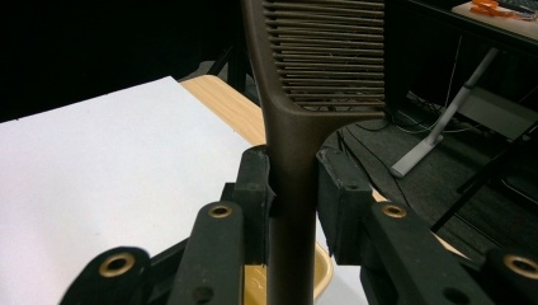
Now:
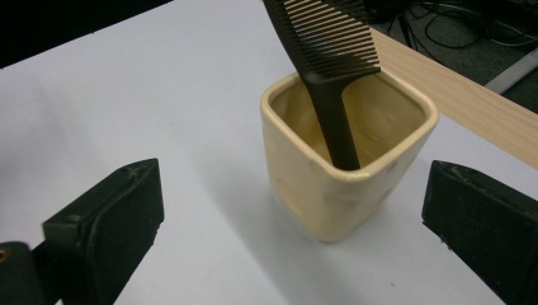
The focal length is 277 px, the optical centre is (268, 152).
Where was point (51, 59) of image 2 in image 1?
out of view
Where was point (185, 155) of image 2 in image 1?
hidden
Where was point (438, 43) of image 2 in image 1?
[357, 125]
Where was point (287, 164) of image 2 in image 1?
out of view
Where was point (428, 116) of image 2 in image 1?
[327, 275]
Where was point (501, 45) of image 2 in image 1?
[404, 131]
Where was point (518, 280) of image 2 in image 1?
on the gripper
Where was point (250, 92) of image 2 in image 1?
[183, 200]
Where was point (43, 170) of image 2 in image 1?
out of view
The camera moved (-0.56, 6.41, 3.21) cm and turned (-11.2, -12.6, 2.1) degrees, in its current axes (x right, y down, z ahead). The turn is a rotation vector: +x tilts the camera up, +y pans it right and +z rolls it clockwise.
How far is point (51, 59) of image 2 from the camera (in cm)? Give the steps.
In image 1: out of view, so can't triangulate
Depth ≈ 38.9 cm
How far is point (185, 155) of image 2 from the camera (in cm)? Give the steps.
In image 1: hidden, so can't triangulate
Depth ≈ 28.0 cm
